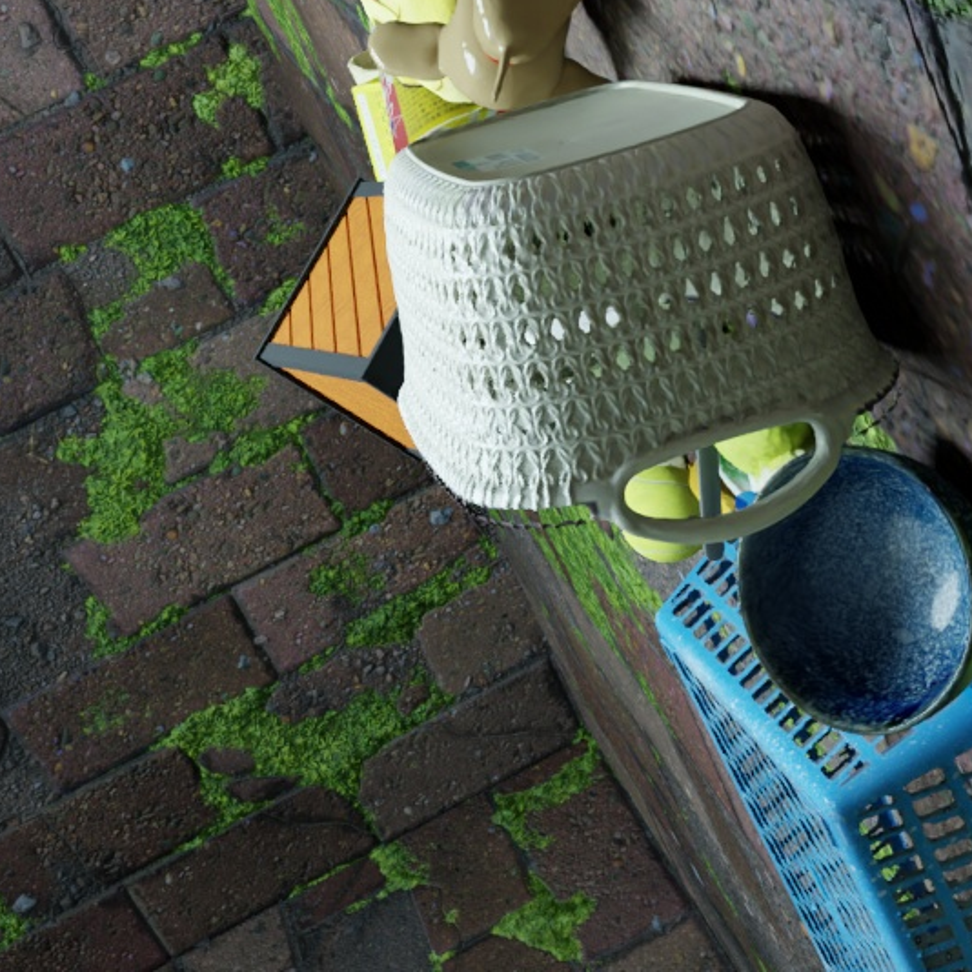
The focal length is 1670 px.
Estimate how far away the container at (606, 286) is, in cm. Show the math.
Endpoints: (404, 364), (897, 367)
Real span ≈ 20.5 cm
Span in pixels = √((897 − 404)² + (367 − 364)²) = 493 px
Depth = focal length × real span ÷ span in pixels = 1670 × 20.5 ÷ 493 = 69.4 cm
